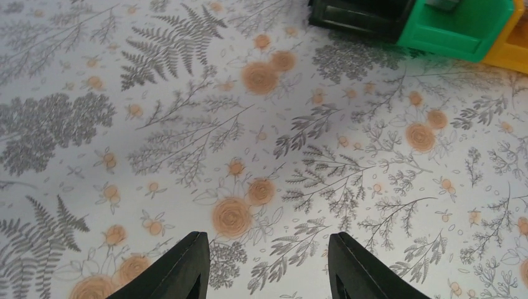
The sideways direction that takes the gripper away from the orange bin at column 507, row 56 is left.
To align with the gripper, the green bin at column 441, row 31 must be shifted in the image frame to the left.
